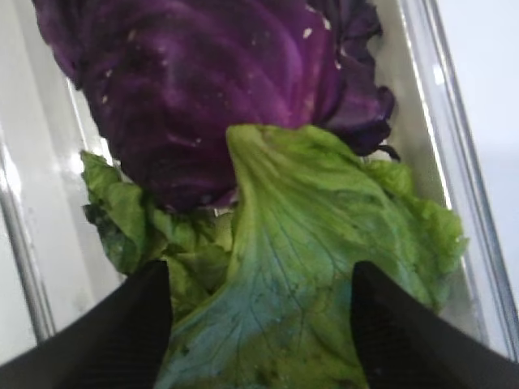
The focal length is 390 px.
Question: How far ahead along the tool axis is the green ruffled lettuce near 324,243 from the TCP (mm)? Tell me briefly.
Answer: 20 mm from the fingertips.

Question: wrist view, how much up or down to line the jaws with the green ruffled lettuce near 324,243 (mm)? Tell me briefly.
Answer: It's 5 mm up.

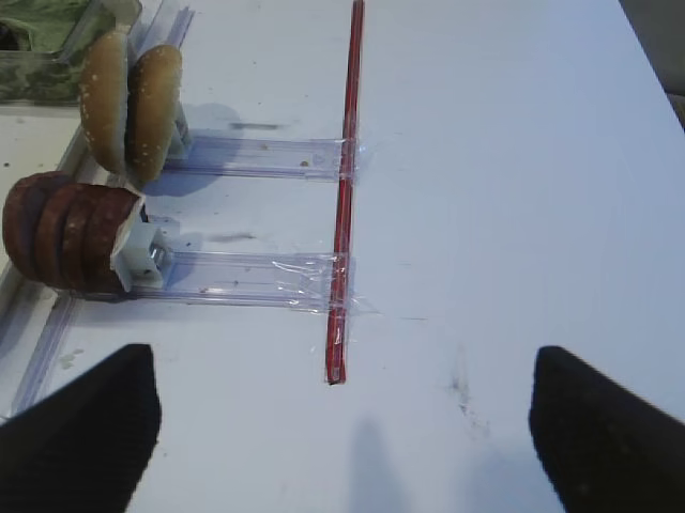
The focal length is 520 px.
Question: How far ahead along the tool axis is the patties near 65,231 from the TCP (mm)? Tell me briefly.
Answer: 167 mm from the fingertips.

